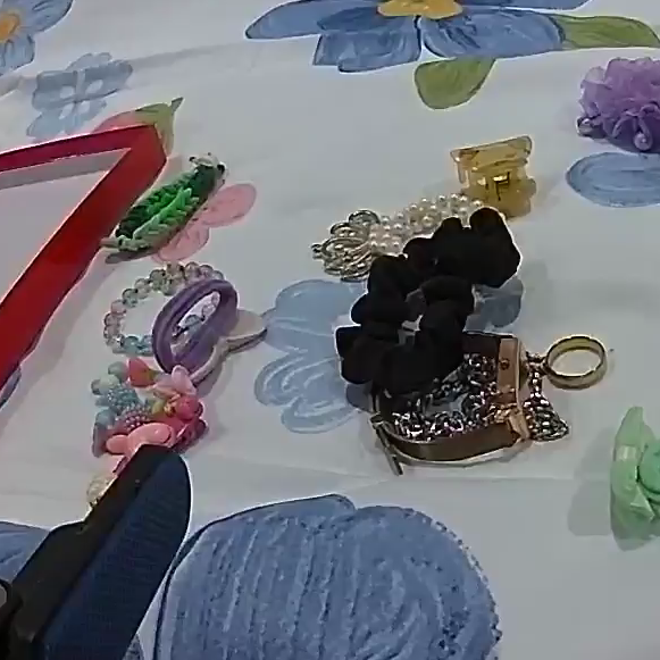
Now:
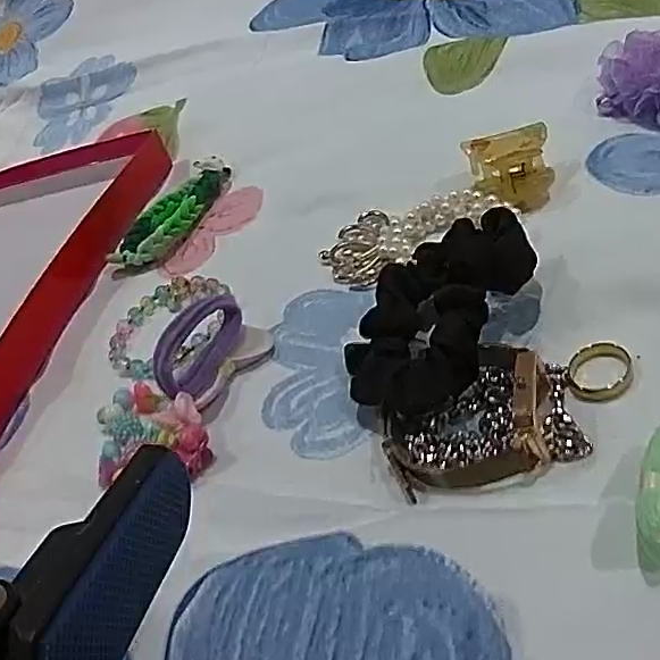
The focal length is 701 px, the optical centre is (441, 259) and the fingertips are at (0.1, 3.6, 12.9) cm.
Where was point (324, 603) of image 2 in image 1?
[317, 557]
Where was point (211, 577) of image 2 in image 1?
[209, 531]
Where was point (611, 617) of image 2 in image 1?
[587, 578]
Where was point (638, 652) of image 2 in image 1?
[613, 607]
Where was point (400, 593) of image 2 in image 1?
[389, 550]
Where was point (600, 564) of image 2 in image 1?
[576, 530]
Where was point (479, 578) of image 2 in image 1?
[464, 538]
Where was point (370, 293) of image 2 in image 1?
[361, 284]
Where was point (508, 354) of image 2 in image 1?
[491, 341]
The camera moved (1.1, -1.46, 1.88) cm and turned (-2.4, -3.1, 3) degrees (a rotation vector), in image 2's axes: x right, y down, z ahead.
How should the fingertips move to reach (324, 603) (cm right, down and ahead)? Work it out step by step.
Same point in image 1: (317, 557)
Lens distortion: too large to triangulate
Depth ≈ 17.2 cm
Right of the camera ≈ -3.2 cm
Down from the camera ≈ 9.3 cm
From the fingertips = (right, down, depth) - fingertips = (-3.2, 9.3, 17.2) - (0.1, 3.6, 12.9) = (-3.3, 5.7, 4.3) cm
Between the fingers? no
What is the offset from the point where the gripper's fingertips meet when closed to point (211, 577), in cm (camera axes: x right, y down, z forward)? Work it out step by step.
Same point in image 1: (209, 531)
Lens distortion: too large to triangulate
Depth ≈ 17.7 cm
Right of the camera ≈ -6.5 cm
Down from the camera ≈ 9.1 cm
From the fingertips = (right, down, depth) - fingertips = (-6.5, 9.1, 17.7) - (0.1, 3.6, 12.9) = (-6.6, 5.5, 4.8) cm
Between the fingers? no
